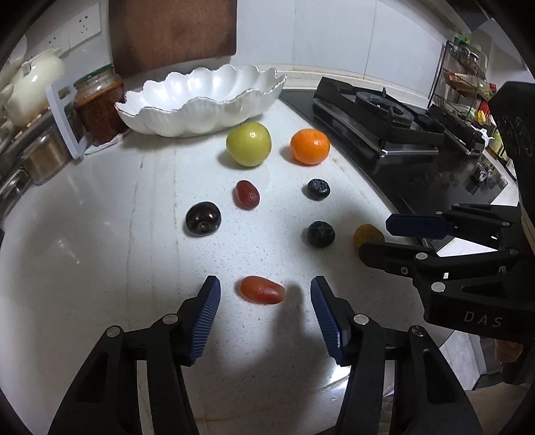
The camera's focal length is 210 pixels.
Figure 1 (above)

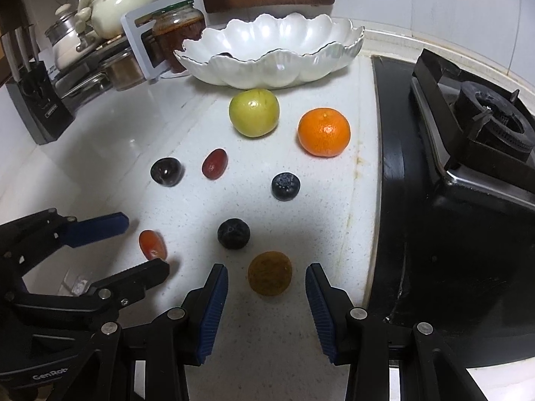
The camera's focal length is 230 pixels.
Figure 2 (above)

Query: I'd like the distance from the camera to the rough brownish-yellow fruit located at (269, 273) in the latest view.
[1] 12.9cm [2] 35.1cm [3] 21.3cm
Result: 1
